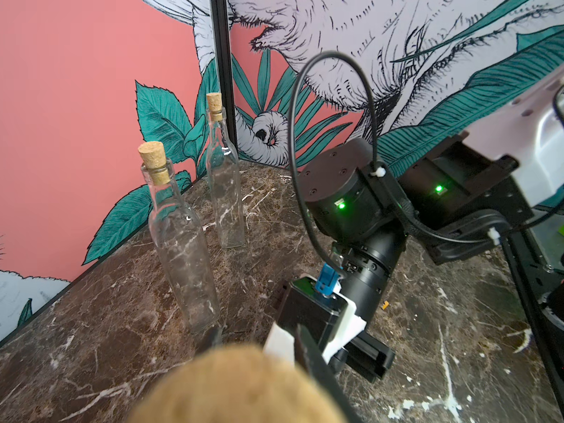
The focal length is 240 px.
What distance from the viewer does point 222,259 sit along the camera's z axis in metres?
0.462

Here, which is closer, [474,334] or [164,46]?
[474,334]

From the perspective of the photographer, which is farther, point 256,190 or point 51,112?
point 256,190

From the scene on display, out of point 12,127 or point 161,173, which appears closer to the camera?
point 161,173

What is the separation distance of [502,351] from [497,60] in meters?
0.486

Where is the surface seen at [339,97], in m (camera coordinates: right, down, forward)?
(0.146, -0.280, 0.636)

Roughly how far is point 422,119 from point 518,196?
478 millimetres

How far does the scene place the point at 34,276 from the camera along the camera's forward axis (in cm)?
36.9

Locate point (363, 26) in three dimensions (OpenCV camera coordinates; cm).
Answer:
(17.8, -38.3, 53.5)

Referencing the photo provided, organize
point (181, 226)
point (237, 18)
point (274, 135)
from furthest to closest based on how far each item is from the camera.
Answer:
point (274, 135)
point (237, 18)
point (181, 226)

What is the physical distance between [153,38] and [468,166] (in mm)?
599

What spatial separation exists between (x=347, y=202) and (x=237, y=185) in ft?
0.855

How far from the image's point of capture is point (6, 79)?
0.287 m

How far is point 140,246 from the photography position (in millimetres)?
475

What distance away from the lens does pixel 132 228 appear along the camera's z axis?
21.25 inches

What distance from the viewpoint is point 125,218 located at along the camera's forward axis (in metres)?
0.515

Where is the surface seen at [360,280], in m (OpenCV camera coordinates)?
(0.067, 0.056, 0.218)

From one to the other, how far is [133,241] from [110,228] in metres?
0.060

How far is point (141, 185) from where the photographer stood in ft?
1.755

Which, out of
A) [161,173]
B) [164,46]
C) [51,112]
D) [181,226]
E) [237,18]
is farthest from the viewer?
[237,18]

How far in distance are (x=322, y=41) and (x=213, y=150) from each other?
0.418 metres

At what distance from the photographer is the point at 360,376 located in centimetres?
33.3

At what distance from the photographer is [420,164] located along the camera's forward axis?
24.3cm
